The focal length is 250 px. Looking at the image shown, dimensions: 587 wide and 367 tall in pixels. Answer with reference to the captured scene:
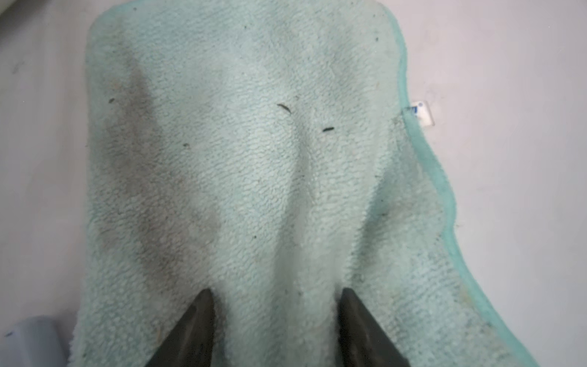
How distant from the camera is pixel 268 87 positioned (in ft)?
0.367

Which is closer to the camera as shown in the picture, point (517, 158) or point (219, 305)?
point (219, 305)

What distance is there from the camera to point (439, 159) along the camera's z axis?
0.115 meters

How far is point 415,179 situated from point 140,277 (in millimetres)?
117

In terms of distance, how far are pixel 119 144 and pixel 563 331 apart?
189 millimetres

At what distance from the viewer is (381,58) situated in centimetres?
11.9

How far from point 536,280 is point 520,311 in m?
0.014

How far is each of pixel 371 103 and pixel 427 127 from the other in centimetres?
2.9

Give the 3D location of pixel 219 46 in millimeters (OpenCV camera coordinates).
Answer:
(-35, -61, 113)

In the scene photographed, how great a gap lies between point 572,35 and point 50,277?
0.869 ft

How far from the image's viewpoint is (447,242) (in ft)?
0.350

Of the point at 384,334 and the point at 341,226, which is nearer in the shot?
the point at 384,334

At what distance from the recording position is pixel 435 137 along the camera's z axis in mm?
117

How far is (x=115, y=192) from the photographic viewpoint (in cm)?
10.1

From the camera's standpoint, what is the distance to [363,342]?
0.078 metres

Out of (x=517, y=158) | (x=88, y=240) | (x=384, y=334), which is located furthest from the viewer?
(x=517, y=158)

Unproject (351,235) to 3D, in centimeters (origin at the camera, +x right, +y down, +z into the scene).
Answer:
(2.3, 1.9, 10.2)

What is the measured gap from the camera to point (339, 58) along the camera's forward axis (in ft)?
0.379

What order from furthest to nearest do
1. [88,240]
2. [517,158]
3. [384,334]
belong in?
1. [517,158]
2. [88,240]
3. [384,334]

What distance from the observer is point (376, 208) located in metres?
0.106

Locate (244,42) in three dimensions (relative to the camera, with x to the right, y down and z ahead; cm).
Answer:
(-2.4, -6.4, 11.4)
